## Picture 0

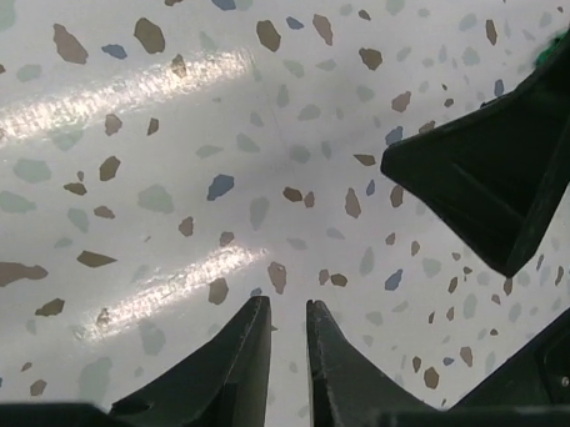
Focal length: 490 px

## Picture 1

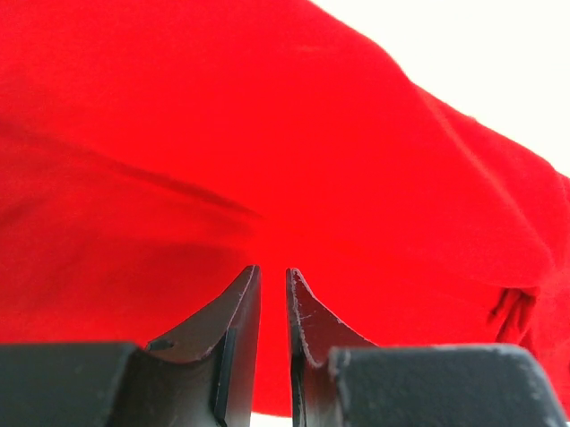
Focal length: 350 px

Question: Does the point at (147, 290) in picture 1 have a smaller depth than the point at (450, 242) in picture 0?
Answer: yes

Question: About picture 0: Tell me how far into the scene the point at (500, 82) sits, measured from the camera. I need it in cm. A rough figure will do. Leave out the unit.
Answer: 40

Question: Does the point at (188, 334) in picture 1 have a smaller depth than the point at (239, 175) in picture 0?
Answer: yes

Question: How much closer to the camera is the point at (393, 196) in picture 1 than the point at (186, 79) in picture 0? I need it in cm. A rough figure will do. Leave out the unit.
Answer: 7

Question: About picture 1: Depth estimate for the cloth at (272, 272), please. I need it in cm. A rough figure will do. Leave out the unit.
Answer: 19

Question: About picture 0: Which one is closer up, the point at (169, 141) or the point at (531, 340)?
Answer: point at (169, 141)

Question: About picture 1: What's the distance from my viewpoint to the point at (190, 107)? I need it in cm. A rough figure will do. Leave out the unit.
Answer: 15

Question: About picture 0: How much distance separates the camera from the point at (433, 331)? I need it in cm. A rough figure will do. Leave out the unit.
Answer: 37

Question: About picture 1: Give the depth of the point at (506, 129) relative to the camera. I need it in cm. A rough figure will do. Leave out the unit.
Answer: 25

